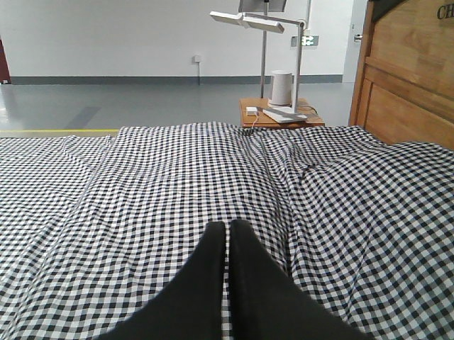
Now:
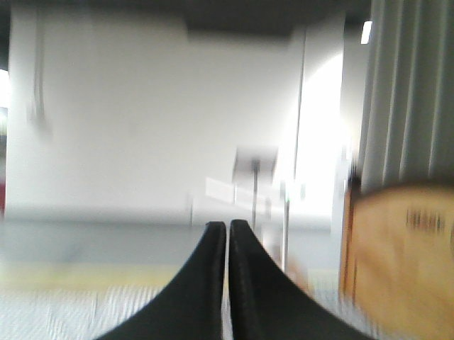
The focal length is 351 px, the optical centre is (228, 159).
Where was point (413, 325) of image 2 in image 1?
[430, 125]
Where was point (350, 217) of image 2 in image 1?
[371, 29]
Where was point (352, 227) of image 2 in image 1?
[371, 44]
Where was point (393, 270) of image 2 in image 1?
[414, 75]
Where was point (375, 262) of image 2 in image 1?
[394, 74]
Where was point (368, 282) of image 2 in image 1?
[384, 98]
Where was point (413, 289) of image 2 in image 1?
[435, 87]
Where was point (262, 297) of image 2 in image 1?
on the gripper
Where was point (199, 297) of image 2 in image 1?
on the gripper
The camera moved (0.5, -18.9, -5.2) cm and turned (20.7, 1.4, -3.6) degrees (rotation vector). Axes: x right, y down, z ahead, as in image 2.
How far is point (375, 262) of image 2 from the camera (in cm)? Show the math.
Same point in image 1: (394, 74)
Lens distortion: small
With the camera's turn undone = (394, 74) rotated by (-20.7, -1.4, 3.6) degrees = (382, 213)
Shift in y = 213 - 262 = -49 px
Pixels from centre = 213 - 159 = 54 px
Depth = (focal length · move down - pixels from centre · move ahead) / shift = (351 · (-18.9) - 54 · (-5.2)) / (-49) = (-6633.9 - (-280.8)) / (-49) = -6353.1 / (-49) = 129.7 cm
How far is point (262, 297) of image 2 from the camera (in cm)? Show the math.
Same point in image 1: it moves with the camera, so can't triangulate
Estimated depth ≈ 7.3 cm
